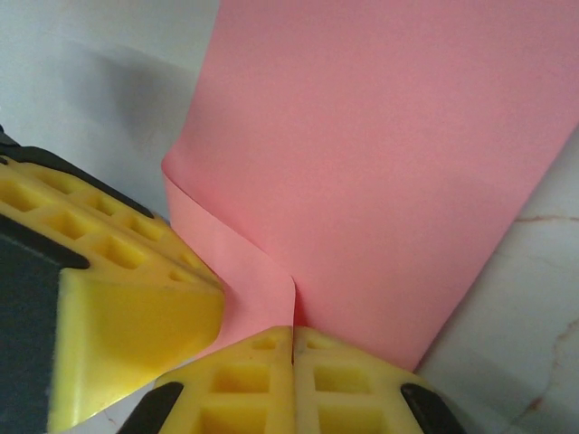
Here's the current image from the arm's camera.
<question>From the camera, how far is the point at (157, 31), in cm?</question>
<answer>12.5</answer>
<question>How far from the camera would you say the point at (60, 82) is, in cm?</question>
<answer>17.4</answer>
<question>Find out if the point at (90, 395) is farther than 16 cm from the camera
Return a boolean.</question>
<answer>False</answer>
